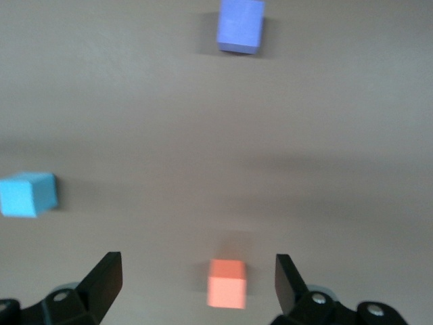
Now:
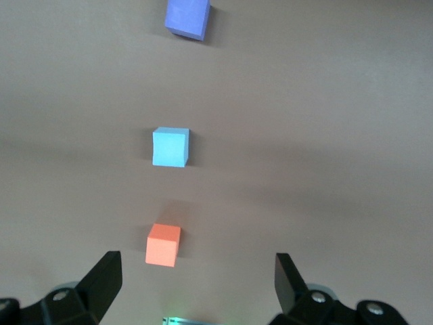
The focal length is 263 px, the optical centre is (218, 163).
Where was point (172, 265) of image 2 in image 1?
[241, 306]
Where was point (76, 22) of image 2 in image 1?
[118, 53]
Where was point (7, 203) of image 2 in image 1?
[55, 250]
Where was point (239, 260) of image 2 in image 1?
hidden
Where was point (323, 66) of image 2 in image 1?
[391, 63]
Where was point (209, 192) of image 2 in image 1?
[272, 219]
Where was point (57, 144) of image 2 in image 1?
[104, 182]
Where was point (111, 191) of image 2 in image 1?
[164, 228]
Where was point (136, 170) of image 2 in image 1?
[189, 202]
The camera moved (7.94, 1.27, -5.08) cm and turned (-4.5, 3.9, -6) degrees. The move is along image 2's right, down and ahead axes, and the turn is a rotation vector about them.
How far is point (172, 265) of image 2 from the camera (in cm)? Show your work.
Same point in image 1: (241, 306)
Lens distortion: small
With the camera's turn undone = (241, 306) rotated by (4.5, -3.9, 6) degrees = (209, 281)
Disparity in x = 209 - 172 = 37 px
Pixels from centre = 209 - 218 = -9 px
Depth = (focal length * move right - pixels from centre * move ahead) / disparity = (263 * 7.94 - (-9) * (-5.08)) / 37 = (2088.22 - 45.72) / 37 = 2042.5 / 37 = 55.2 cm
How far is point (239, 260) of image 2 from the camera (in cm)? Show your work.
Same point in image 1: hidden, so can't triangulate
Estimated depth ~ 61.7 cm
